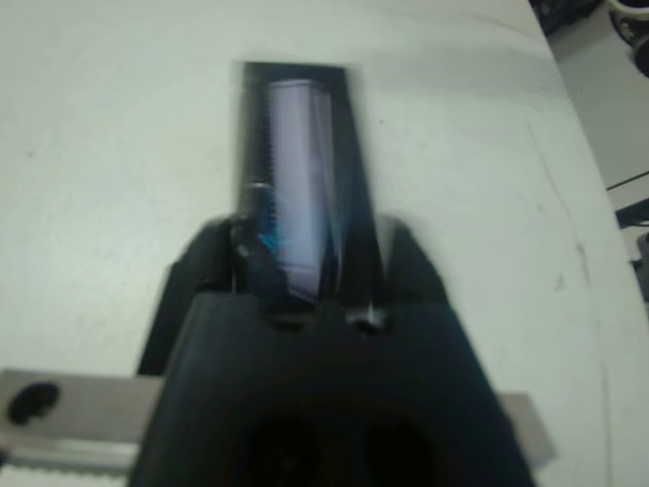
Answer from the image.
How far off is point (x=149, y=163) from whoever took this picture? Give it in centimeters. Estimated at 15.5 cm.
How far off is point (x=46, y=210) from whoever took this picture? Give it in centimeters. Estimated at 13.7 cm.
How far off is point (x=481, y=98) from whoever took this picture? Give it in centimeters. Estimated at 22.4 cm.
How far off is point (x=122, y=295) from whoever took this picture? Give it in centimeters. Estimated at 12.9 cm.
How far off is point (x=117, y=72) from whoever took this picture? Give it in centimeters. Estimated at 17.5 cm.
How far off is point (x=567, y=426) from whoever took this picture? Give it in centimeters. Estimated at 13.9 cm.
